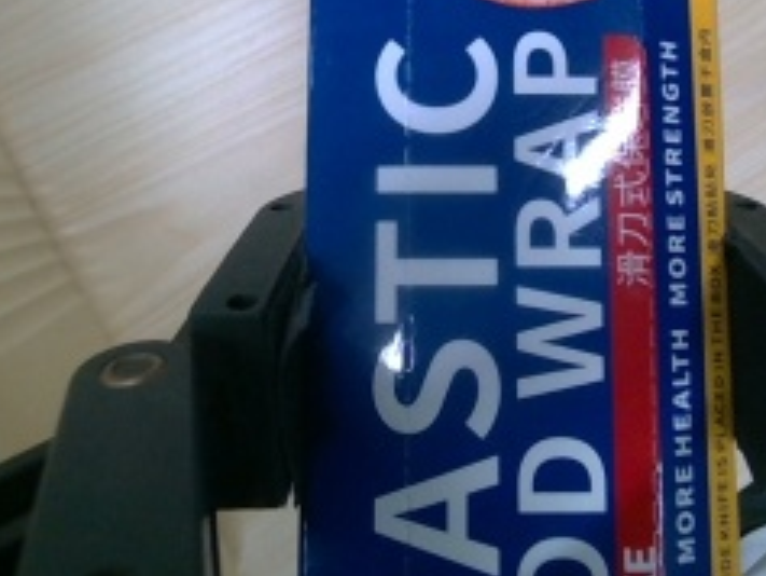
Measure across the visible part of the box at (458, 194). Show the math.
Actual size ~ 5.2 cm
Opposite edges: (305, 194), (722, 194)
Size in the image = 722 - 305 = 417 px
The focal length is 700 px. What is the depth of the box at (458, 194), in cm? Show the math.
Depth = focal length * actual size / size in the image = 700 * 5.2 / 417 = 8.7 cm
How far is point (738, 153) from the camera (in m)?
0.336
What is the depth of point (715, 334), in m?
0.086
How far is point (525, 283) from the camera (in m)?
0.086
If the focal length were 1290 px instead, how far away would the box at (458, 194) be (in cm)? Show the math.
Depth = focal length * actual size / size in the image = 1290 * 5.2 / 417 = 16.1 cm
